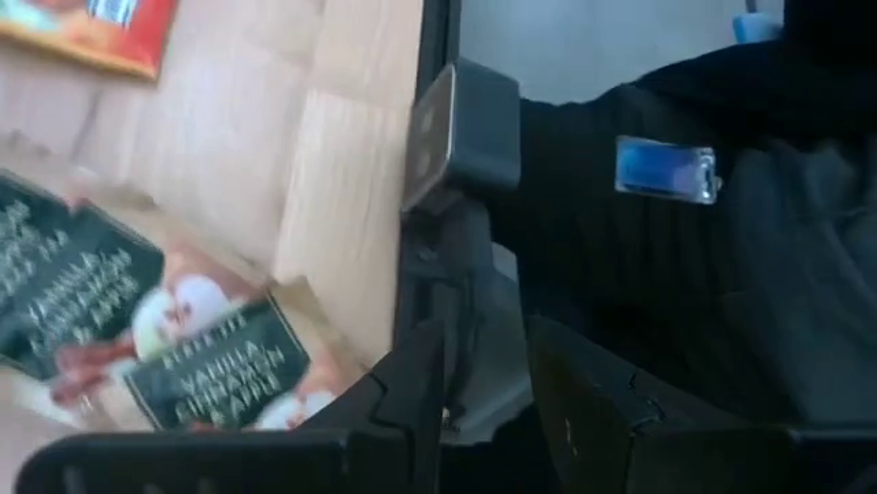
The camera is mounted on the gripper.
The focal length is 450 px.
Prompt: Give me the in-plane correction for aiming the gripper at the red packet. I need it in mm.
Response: Left by 129 mm, then up by 75 mm.

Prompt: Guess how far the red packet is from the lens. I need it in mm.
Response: Roughly 155 mm.

